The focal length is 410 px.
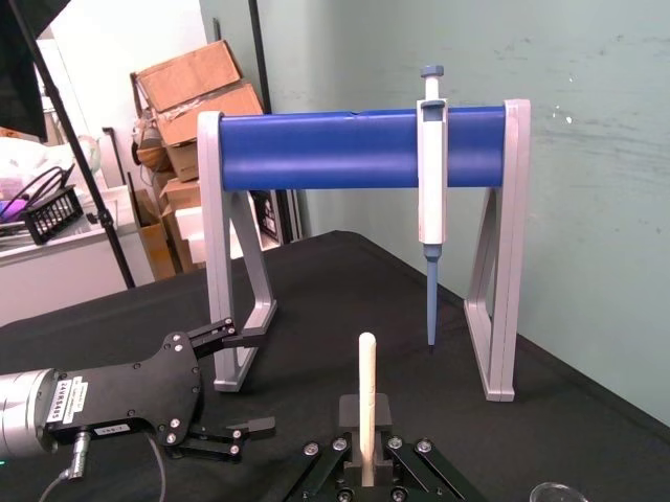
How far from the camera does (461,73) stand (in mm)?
804

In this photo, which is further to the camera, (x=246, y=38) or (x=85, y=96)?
(x=85, y=96)

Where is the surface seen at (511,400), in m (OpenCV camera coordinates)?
(0.170, 0.141, 0.404)

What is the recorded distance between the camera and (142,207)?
87.83 inches

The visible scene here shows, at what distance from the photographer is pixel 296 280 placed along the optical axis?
64.9 centimetres

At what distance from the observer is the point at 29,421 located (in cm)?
25.4

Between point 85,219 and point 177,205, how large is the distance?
1.647 ft

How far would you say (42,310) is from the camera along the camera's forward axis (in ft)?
3.479

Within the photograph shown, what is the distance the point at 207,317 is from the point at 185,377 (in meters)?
0.281

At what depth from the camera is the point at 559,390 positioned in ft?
1.362

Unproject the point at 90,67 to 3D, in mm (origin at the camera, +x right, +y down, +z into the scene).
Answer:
(-1246, -955, 2046)

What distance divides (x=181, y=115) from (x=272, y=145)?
1.327 m

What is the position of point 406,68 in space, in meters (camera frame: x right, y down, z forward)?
(0.154, -0.432, 0.937)

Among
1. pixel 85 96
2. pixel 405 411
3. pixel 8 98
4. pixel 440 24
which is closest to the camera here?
pixel 405 411

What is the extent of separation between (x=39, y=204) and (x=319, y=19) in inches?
35.58

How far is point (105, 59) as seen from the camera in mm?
2063

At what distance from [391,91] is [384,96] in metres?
0.030

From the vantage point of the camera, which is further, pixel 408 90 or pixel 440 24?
pixel 408 90

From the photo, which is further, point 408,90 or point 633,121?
point 408,90

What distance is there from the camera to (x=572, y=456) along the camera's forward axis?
35.1 centimetres

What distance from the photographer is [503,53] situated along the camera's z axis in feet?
2.332

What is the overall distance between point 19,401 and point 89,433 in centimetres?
4.7

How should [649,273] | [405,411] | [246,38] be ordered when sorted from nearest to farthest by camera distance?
[405,411] → [649,273] → [246,38]
